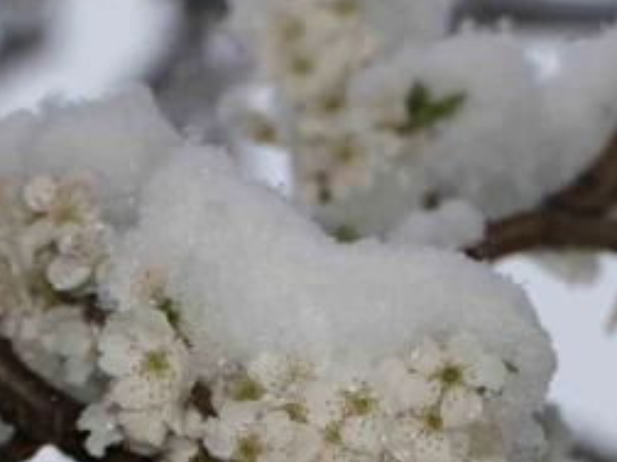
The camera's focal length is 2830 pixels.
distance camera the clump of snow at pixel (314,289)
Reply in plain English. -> Estimated at 21.5 inches.
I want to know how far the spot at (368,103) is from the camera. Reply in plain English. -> That's 28.5 inches.
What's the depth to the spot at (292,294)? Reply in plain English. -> It's roughly 21.5 inches from the lens.
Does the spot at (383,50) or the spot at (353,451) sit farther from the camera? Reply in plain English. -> The more distant is the spot at (383,50).
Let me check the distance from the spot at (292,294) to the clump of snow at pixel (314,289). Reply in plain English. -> Roughly 0.2 inches in a straight line.
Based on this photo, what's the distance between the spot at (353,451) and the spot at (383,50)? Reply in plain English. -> My estimate is 9.1 inches.
